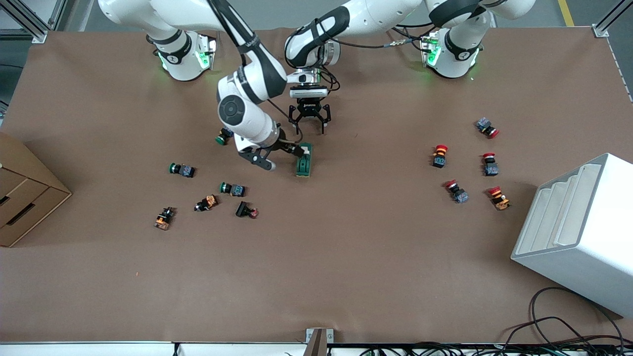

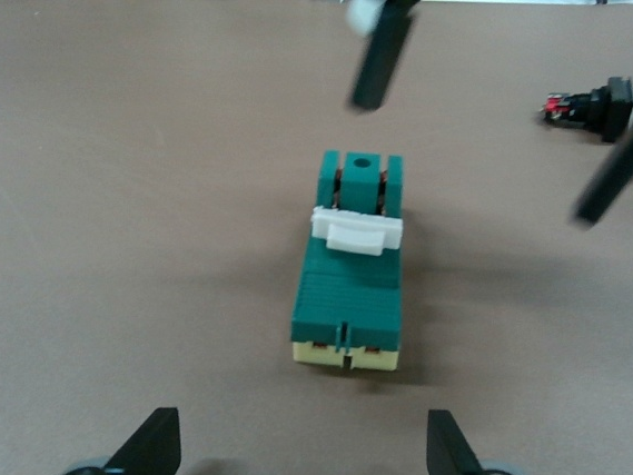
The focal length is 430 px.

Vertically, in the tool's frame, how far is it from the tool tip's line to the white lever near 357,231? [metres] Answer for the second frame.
Up: 0.077 m.
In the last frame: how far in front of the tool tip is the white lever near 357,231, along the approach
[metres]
Around 0.020 m.
